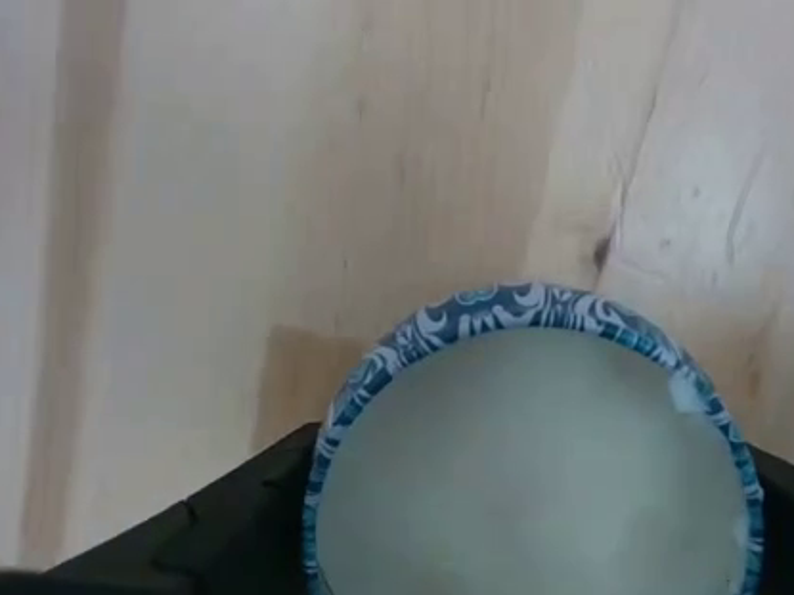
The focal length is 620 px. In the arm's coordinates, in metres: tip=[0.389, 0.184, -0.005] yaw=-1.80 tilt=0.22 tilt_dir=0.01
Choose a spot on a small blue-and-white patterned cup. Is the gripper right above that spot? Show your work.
Small blue-and-white patterned cup: at (532, 500)
Going straight down, the gripper lands at: (514, 452)
Error right in the picture ≈ 0.001 m
Error up in the picture ≈ 0.003 m
Picture right, in the arm's axes = (cos(yaw), sin(yaw)) = (cos(-1.80), sin(-1.80)) = (-0.227, -0.974)
Picture up, in the arm's axes = (-sin(yaw), cos(yaw)) = (0.974, -0.227)
Move = error right × picture right + error up × picture up = 0.001 × (-0.227, -0.974) + 0.003 × (0.974, -0.227) = (0.003, -0.002) m
New position = tip + move = (0.389, 0.184) + (0.003, -0.002) = (0.392, 0.182) m
Length of the move = √(0.003² + (-0.002)²) = 0.004 m
Lined up (within 0.02 m)? 0.004 < 0.02, so yes
